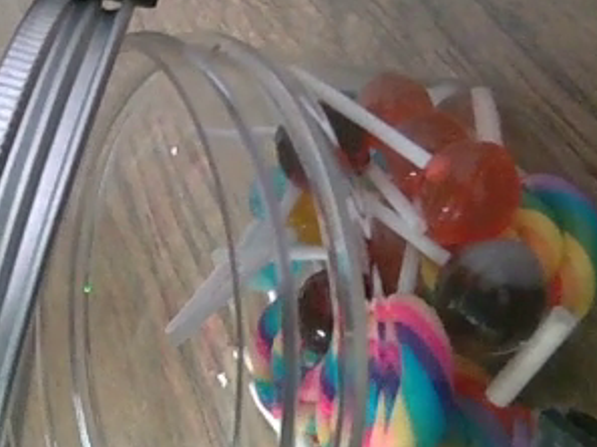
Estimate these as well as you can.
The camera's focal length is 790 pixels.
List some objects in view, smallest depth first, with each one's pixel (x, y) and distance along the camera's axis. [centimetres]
red lollipop: [469, 192]; 10.3 cm
red lollipop: [433, 129]; 11.2 cm

